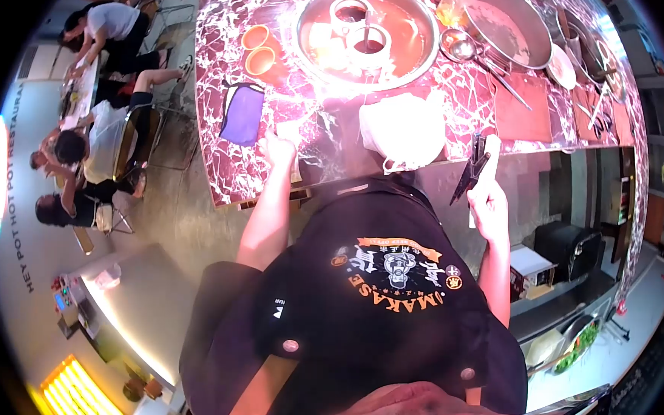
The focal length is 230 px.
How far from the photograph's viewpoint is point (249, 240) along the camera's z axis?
1.388 ft

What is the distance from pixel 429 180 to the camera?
1.281m

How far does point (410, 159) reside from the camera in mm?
427

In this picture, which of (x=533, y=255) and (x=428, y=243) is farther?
(x=533, y=255)

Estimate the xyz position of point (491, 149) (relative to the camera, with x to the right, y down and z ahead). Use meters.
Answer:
(0.241, -0.090, 0.285)

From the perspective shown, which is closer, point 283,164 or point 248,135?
point 283,164

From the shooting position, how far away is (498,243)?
1.083ft

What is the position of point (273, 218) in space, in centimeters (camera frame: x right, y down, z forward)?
(-11.7, 2.2, 45.0)

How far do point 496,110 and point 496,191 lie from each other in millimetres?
379

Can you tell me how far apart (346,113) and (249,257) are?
44.0 cm

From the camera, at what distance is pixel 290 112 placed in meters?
0.616

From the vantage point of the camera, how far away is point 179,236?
1543 millimetres

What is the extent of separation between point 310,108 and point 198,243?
4.778ft

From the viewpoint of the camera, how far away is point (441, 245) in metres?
0.301

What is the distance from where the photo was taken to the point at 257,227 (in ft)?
1.442

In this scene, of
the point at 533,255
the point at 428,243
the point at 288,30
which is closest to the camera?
the point at 428,243

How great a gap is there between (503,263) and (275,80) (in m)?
0.709

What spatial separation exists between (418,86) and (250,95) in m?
0.483

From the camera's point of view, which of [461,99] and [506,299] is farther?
[461,99]

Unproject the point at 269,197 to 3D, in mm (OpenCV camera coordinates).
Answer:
(-133, -22, 479)

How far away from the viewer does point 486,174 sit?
0.312 metres

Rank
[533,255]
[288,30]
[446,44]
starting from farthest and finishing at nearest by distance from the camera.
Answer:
[533,255]
[288,30]
[446,44]

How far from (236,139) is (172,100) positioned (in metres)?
1.439
